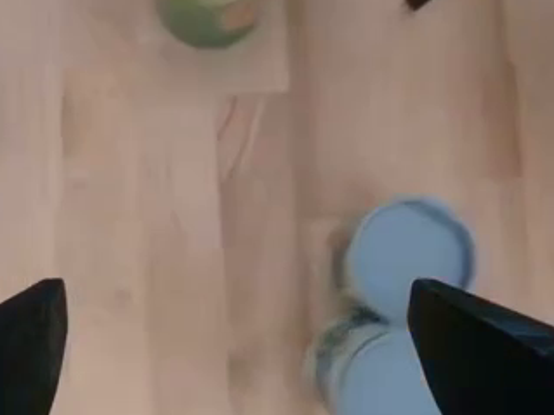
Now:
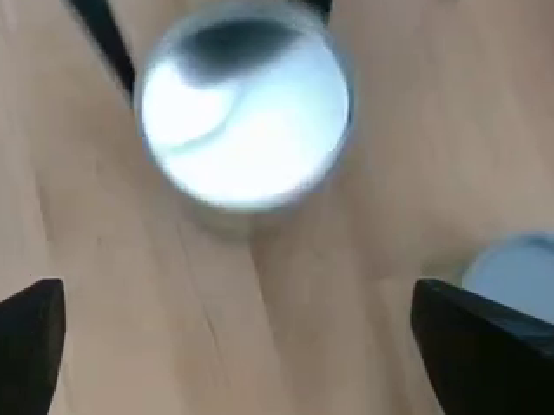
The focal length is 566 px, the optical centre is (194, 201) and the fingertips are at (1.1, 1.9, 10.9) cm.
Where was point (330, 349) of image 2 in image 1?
[262, 261]
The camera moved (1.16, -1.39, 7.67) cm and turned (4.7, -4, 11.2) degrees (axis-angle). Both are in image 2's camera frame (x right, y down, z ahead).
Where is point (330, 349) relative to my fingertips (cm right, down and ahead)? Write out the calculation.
In image 1: (262, 261)
Lens distortion: small
With the camera's turn undone = (262, 261) rotated by (-4.7, 4, -11.2) degrees = (319, 290)
Shift in y = 290 - 349 = -59 px
Pixels from centre = 290 - 201 = 89 px
Depth = (focal length · move down - pixels from centre · move ahead) / shift = (566 · (-1.39) - 89 · 7.67) / (-59) = (-786.74 - 682.63) / (-59) = -1469.37 / (-59) = 24.9 cm
Right of the camera = (x - centre x) · depth / focal length = (330 - 194) · 24.9 / 566 = 6.0 cm
Down from the camera = (y - centre y) · depth / focal length = (349 - 201) · 24.9 / 566 = 6.5 cm
Offset = (right, down, depth) - fingertips = (6.0, 6.5, 24.9) - (1.1, 1.9, 10.9) = (4.9, 4.6, 14.0) cm
Would closing now pinch that exact spot? no
